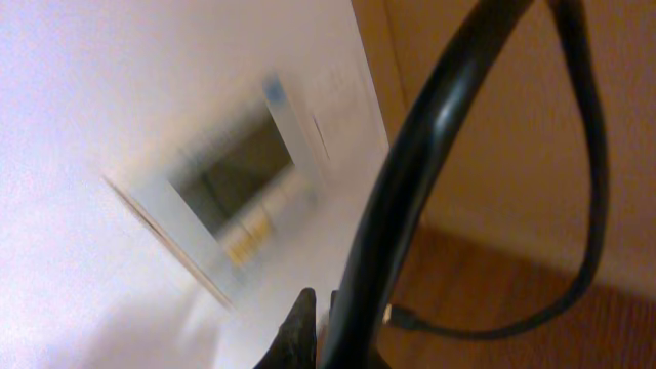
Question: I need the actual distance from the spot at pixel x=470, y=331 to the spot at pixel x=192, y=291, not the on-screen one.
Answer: 27.8 cm

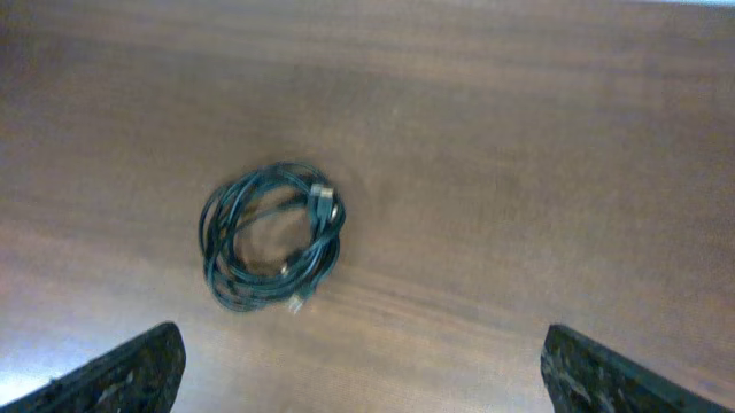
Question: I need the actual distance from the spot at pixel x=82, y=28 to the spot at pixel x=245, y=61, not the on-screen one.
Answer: 27.5 cm

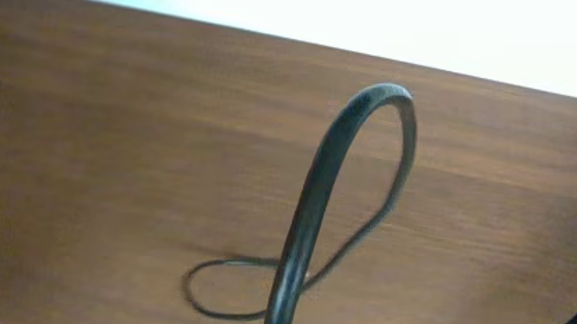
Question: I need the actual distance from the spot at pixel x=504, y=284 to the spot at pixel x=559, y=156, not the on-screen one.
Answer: 19.5 cm

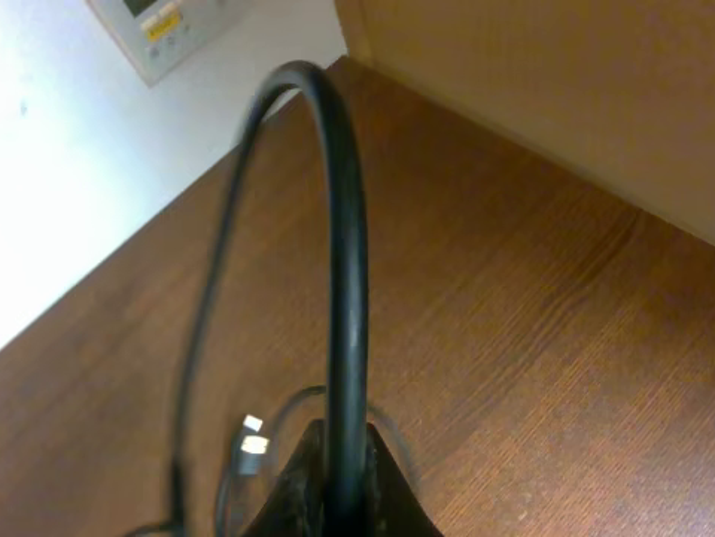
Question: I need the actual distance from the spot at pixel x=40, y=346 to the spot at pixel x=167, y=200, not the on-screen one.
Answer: 21.1 cm

